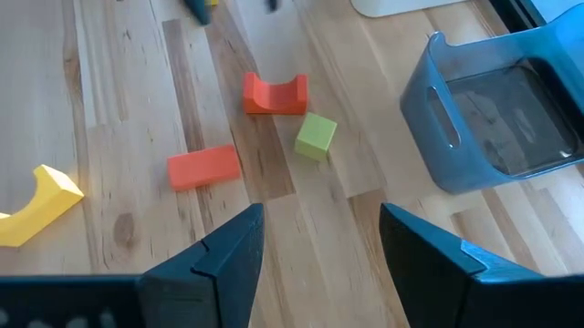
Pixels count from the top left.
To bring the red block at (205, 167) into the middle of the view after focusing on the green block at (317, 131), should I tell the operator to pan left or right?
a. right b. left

b

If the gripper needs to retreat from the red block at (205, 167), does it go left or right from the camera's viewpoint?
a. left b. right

b

